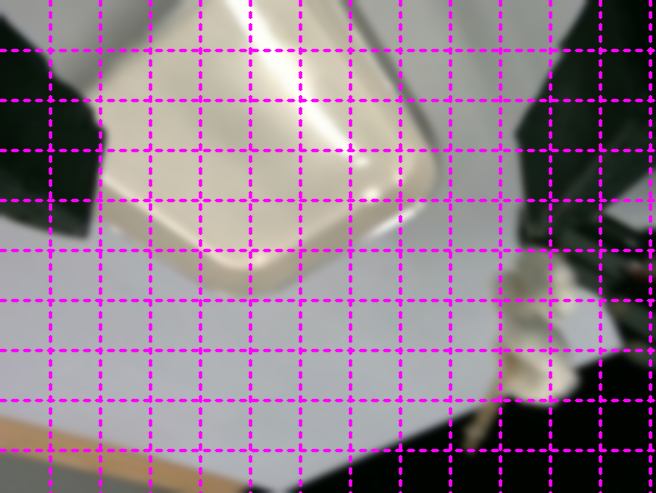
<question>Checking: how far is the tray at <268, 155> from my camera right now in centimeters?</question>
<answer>Around 25.0 cm</answer>
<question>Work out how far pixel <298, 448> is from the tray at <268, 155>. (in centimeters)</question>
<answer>Around 38.2 cm</answer>
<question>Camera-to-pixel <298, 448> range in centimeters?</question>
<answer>Around 52.8 cm</answer>
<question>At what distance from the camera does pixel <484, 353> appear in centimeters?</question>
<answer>Around 43.9 cm</answer>
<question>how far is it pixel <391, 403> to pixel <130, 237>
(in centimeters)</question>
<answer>Around 32.4 cm</answer>
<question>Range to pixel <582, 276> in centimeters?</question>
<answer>Around 18.2 cm</answer>
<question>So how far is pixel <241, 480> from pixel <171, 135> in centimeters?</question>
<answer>Around 46.0 cm</answer>
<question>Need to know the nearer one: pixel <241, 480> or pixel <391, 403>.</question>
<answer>Pixel <391, 403></answer>
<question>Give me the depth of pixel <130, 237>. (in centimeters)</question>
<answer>Around 25.2 cm</answer>
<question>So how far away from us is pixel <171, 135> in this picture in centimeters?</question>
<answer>Around 23.3 cm</answer>
